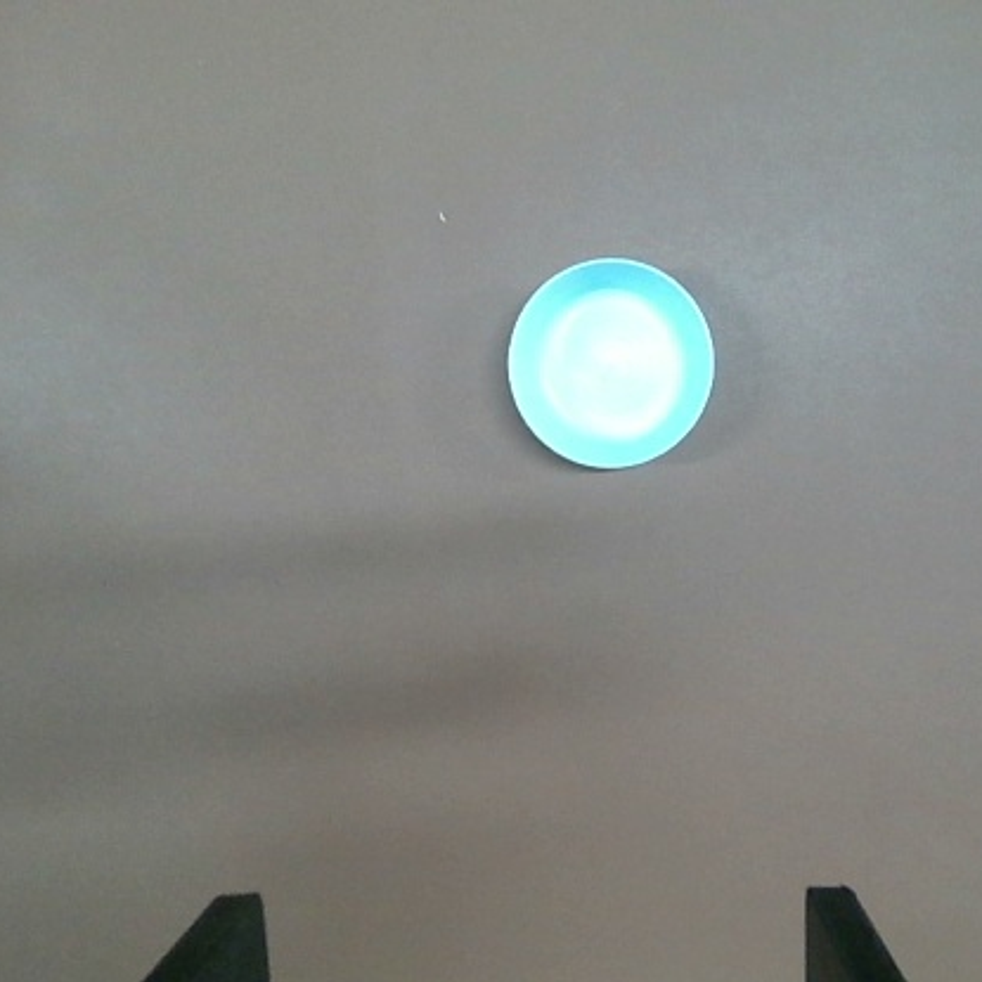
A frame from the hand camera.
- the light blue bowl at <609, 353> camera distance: 22.3 inches.
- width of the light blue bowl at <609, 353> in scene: 4.8 inches.
